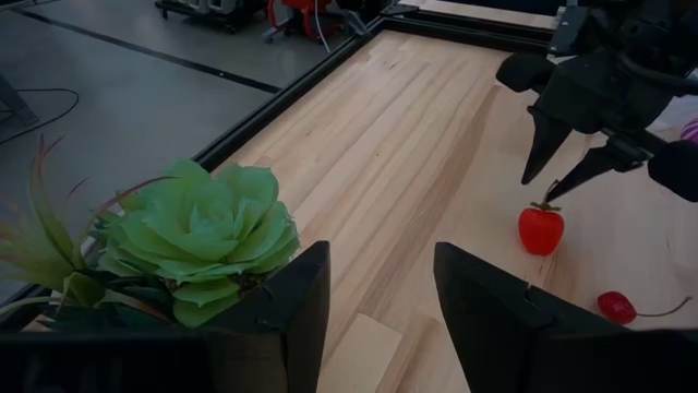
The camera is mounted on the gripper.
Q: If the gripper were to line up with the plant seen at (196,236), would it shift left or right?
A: Left, as far as I can tell.
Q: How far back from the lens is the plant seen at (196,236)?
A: It's roughly 17.1cm from the lens.
